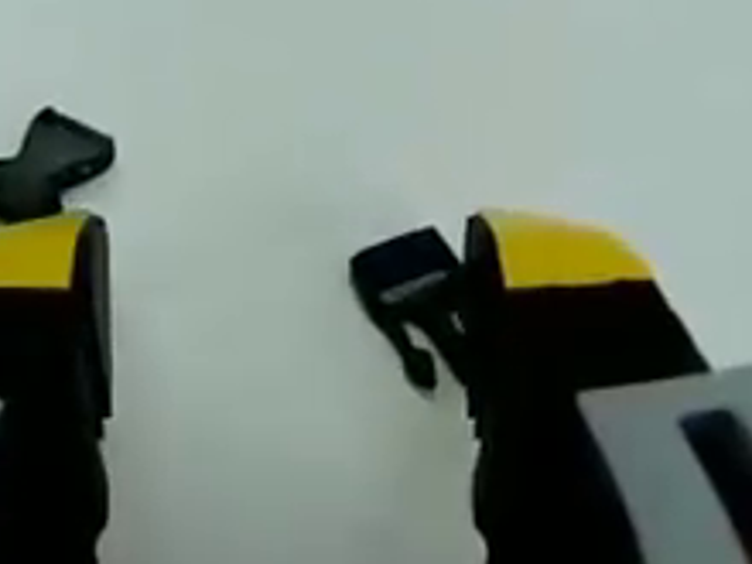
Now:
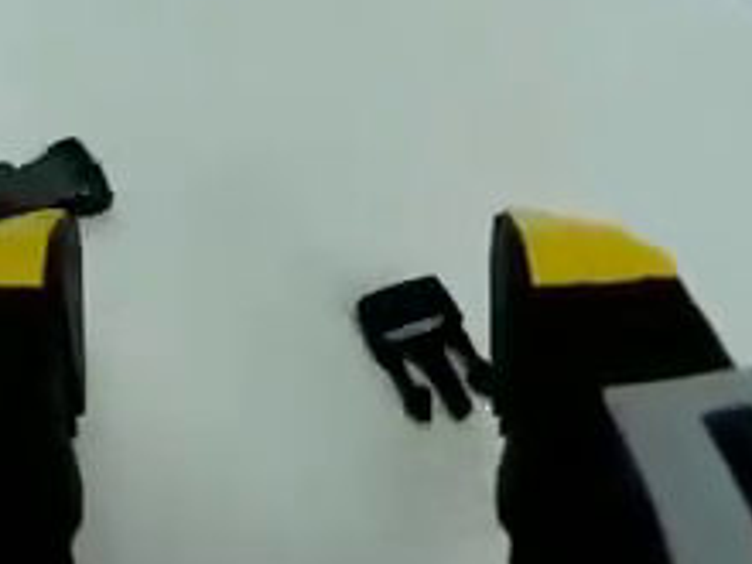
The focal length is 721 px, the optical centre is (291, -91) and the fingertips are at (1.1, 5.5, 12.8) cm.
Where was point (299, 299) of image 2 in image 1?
[295, 256]
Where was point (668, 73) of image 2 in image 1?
[672, 1]
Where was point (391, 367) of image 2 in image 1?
[388, 329]
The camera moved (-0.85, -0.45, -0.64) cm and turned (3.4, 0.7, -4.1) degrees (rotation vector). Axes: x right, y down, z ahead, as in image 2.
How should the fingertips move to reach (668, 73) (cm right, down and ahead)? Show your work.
In image 1: (672, 1)
Lens distortion: too large to triangulate
Depth by eye ≈ 22.0 cm
Right of the camera ≈ 13.0 cm
Down from the camera ≈ 5.7 cm
From the fingertips = (right, down, depth) − fingertips = (13.0, 5.7, 22.0) − (1.1, 5.5, 12.8) = (11.9, 0.2, 9.2) cm
If I closed now, would that point be between the fingertips? no
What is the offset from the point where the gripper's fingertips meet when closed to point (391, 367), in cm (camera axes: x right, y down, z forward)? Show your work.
In image 1: (388, 329)
Lens distortion: too large to triangulate
Depth by eye ≈ 12.2 cm
Right of the camera ≈ 2.0 cm
Down from the camera ≈ 9.2 cm
From the fingertips = (right, down, depth) − fingertips = (2.0, 9.2, 12.2) − (1.1, 5.5, 12.8) = (0.9, 3.7, -0.6) cm
If I closed now, would that point be between the fingertips? no
